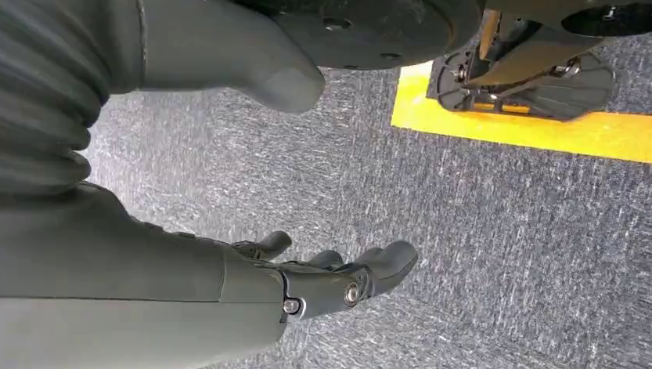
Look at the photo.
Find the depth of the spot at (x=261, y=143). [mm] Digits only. 832
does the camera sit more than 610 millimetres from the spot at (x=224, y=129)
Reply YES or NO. YES
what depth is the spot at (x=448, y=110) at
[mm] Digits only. 565
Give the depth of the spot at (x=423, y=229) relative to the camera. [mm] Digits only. 593
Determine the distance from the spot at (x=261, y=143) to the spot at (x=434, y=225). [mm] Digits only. 459
